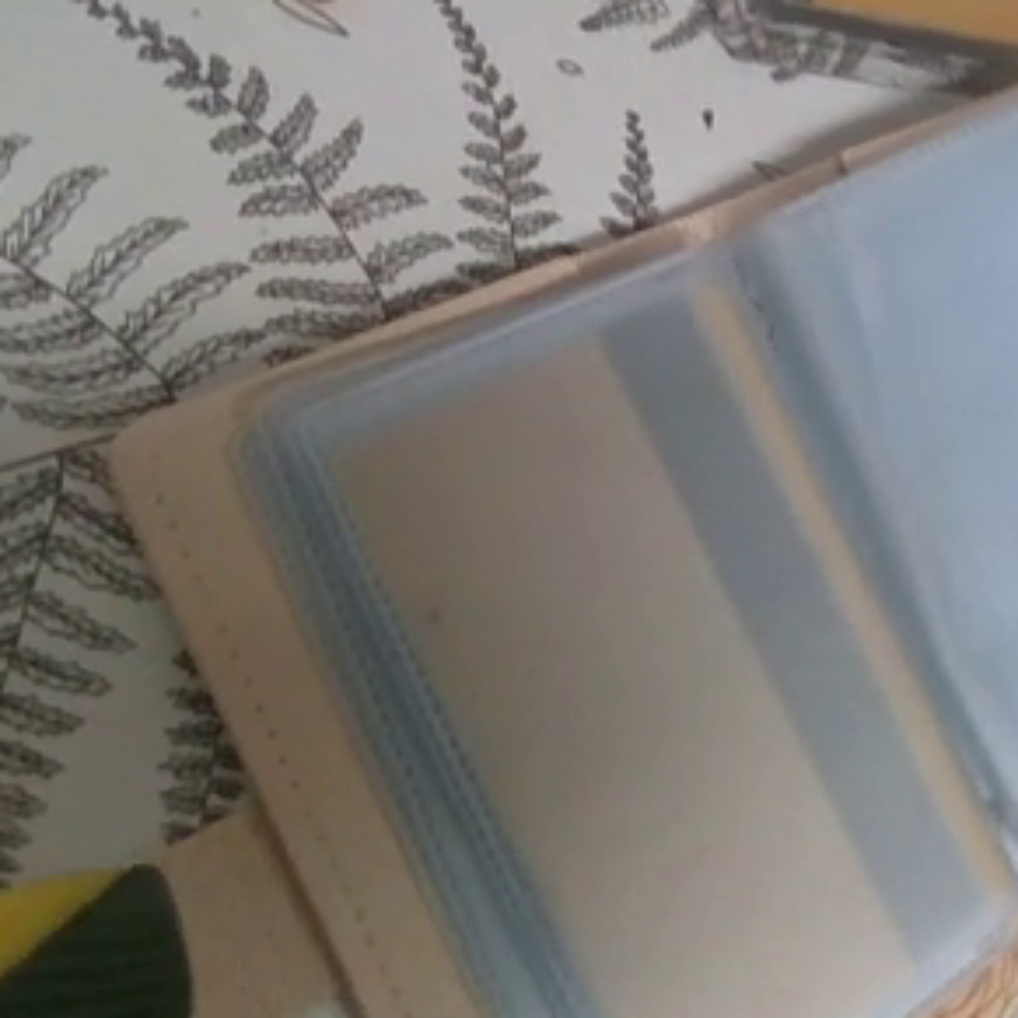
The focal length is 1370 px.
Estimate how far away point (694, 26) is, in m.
0.188
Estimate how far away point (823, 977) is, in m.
0.159
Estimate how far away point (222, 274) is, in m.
0.151
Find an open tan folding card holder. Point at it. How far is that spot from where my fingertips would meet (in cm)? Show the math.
Where the fingertips would meet: pixel (730, 928), depth ≈ 9.4 cm
Open tan folding card holder: pixel (729, 673), depth ≈ 16.1 cm
Forward = object depth − fingertip depth = 16.1 − 9.4 = 6.7 cm
Right of the fingertips ≈ 0.1 cm
Down from the fingertips ≈ -0.6 cm
Total distance = √(forward² + right² + down²) = √(6.7² + 0.1² + (-0.6)²) = 6.7 cm
